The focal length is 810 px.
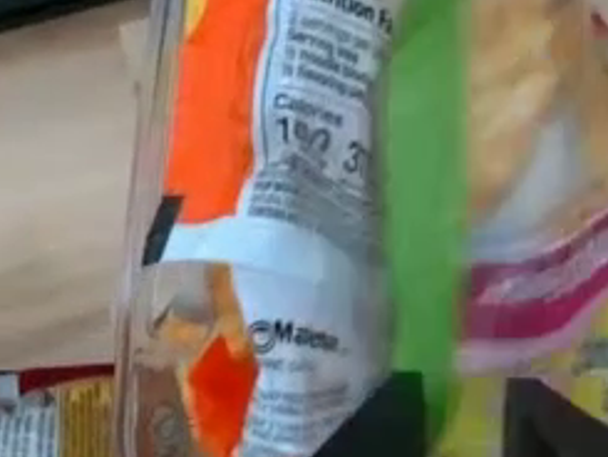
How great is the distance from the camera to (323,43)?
142 millimetres

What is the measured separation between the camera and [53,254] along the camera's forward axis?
0.868 ft

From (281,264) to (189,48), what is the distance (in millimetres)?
43

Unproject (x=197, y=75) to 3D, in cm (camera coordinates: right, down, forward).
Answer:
(-1.8, -2.7, 14.6)

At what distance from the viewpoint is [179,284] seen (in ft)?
0.454

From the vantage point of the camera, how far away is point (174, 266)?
137 millimetres

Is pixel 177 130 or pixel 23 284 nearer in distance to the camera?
pixel 177 130

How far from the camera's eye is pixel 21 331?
0.260 metres

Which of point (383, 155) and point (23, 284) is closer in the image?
point (383, 155)

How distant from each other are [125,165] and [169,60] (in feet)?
0.388

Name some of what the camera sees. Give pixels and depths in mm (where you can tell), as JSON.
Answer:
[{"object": "green-edged packet", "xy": [554, 194]}, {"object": "orange noodle packet", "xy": [269, 194], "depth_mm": 136}]

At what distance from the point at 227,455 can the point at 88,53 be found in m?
0.174

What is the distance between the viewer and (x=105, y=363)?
0.799 ft

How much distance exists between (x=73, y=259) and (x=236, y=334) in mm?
141

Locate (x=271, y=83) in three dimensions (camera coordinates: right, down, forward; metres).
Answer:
(-0.005, -0.024, 0.140)

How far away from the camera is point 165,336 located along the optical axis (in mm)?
145

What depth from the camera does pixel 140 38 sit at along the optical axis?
10.86 inches
